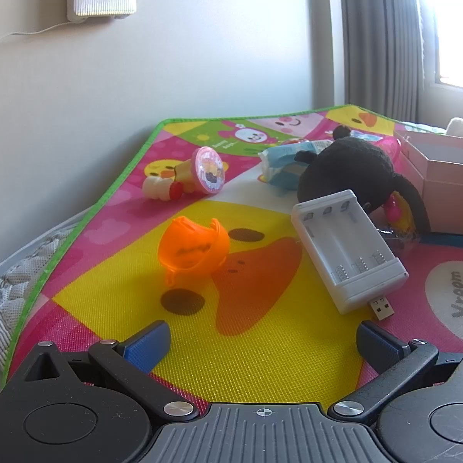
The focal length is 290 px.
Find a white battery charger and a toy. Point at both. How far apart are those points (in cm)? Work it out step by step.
White battery charger: pixel (357, 267), depth ≈ 16.2 cm
Toy: pixel (192, 250), depth ≈ 17.7 cm
Offset in the image plane ≈ 9.9 cm
Depth offset = 17.7 - 16.2 = 1.5 cm
Total distance = √(offset in the image plane² + depth offset²) = √(9.9² + 1.5²) = 10.0 cm
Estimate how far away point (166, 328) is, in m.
0.130
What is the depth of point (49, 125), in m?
0.321
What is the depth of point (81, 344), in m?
0.127
